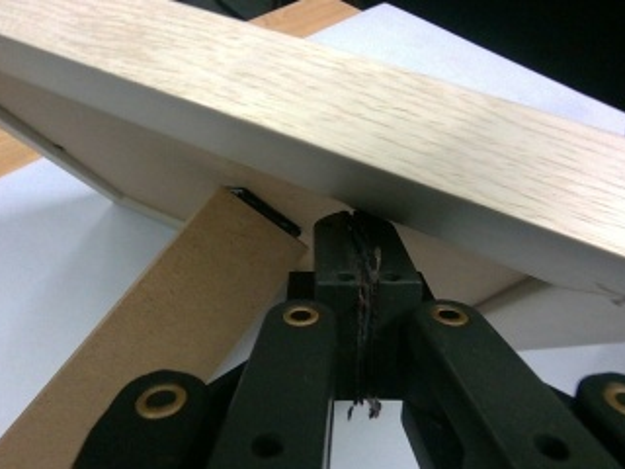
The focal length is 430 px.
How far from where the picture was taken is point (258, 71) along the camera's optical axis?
0.086 m

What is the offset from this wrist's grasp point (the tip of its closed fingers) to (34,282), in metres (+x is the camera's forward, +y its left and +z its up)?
(0.144, 0.180, -0.022)

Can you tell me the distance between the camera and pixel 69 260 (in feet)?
0.880

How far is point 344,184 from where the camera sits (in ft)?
0.345

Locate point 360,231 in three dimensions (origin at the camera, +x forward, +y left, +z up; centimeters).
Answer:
(9.8, -1.1, 0.1)

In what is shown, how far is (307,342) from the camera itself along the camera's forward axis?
66 millimetres

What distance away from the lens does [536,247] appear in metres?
0.093

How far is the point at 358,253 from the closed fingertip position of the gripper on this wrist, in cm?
2.3

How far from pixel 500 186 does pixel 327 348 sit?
0.167 ft

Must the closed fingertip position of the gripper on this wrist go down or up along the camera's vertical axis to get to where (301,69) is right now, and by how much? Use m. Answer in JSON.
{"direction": "up", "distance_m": 0.041}

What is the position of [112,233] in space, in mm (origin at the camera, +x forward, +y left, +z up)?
(284, 135, 1)

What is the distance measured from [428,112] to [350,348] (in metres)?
0.053

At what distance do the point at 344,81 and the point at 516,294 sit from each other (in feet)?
0.309

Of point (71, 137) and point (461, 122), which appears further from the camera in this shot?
point (71, 137)

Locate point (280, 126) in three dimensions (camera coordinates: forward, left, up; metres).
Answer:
(0.095, 0.007, 0.024)

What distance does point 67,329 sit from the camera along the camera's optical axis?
240mm

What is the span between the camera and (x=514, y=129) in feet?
0.298

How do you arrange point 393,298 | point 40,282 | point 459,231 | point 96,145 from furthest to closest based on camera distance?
point 40,282, point 96,145, point 459,231, point 393,298

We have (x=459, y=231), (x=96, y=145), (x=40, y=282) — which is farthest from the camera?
(x=40, y=282)

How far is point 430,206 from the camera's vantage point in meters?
0.096

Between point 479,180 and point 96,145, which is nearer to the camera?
point 479,180

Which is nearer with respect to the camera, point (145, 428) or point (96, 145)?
point (145, 428)

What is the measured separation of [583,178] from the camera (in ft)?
0.282

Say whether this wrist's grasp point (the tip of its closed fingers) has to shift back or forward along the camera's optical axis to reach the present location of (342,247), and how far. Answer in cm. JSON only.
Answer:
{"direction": "back", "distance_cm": 2.1}

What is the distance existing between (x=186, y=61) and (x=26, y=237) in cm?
25.3

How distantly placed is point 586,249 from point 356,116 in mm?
54

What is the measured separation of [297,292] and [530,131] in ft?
0.199
